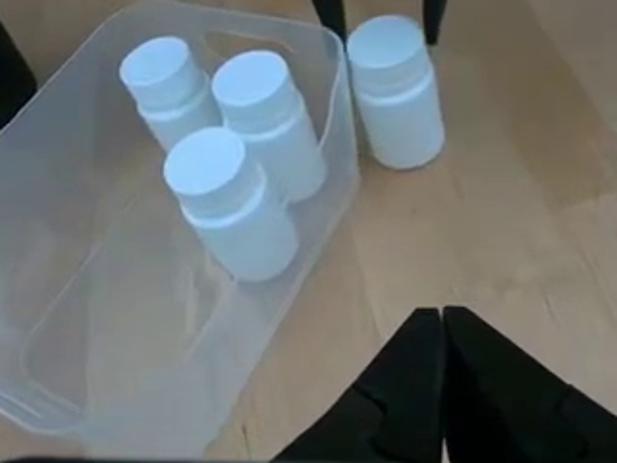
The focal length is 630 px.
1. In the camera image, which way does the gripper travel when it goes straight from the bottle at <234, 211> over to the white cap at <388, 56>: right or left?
right
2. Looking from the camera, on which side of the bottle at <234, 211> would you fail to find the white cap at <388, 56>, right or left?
left
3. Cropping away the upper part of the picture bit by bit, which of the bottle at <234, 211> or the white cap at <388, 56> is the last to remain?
the bottle
